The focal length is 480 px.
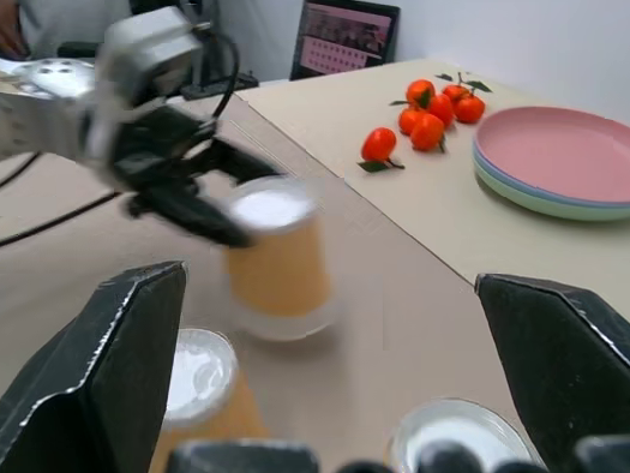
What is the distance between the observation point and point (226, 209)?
28.2cm

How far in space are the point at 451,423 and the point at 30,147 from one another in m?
0.309

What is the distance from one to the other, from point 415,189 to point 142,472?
19.19 inches

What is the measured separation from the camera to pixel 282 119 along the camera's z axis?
0.676 metres

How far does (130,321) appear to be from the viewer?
0.223ft

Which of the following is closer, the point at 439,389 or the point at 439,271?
the point at 439,389

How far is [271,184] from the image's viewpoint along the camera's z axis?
308mm

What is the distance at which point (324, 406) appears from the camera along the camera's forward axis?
0.972 ft

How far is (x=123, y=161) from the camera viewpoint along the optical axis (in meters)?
0.279

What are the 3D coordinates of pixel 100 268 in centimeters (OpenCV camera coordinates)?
(-18.1, 2.7, 39.1)

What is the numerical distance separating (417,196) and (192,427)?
15.03 inches

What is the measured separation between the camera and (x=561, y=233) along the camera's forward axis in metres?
0.460

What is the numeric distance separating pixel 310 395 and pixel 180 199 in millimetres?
148

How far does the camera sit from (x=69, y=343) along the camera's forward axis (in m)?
0.062

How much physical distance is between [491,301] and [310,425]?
8.57 inches

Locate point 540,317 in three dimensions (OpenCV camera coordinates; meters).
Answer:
(0.038, 0.014, 0.080)

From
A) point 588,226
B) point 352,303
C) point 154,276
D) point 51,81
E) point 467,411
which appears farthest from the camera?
point 588,226

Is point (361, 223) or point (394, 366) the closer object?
point (394, 366)

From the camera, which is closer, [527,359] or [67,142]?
[527,359]

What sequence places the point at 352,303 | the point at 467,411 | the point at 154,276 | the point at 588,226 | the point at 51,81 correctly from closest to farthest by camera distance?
the point at 154,276 → the point at 467,411 → the point at 51,81 → the point at 352,303 → the point at 588,226

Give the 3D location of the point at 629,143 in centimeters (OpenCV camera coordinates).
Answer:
(34.1, -10.1, 52.5)

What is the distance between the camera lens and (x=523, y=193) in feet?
1.480

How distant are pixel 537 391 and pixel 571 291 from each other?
18 mm
